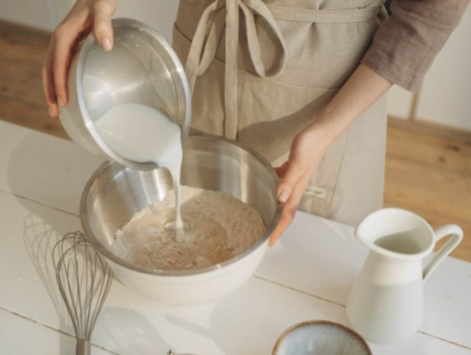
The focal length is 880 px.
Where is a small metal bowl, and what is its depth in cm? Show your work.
Pixel: (125, 83)
Edge pixels: (65, 128), (172, 49)
Size in the image = √((172 - 65)² + (128 - 49)²) = 133 px
Actual size ≈ 17.5 cm
Depth = focal length · actual size / size in the image = 880 · 17.5 / 133 = 115.8 cm
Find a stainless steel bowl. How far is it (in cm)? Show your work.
Pixel: (154, 187)
Edge pixels: (89, 237), (274, 194)
Size in the image = √((274 - 89)² + (237 - 194)²) = 190 px
Actual size ≈ 27.0 cm
Depth = focal length · actual size / size in the image = 880 · 27.0 / 190 = 125.1 cm
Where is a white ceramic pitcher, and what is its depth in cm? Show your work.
Pixel: (395, 272)
Edge pixels: (372, 340), (415, 214)
Size in the image = √((415 - 372)² + (340 - 214)²) = 133 px
Actual size ≈ 16.7 cm
Depth = focal length · actual size / size in the image = 880 · 16.7 / 133 = 110.5 cm
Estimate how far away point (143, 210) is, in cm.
131.4
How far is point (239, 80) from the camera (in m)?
1.354
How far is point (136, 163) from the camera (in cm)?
117.8
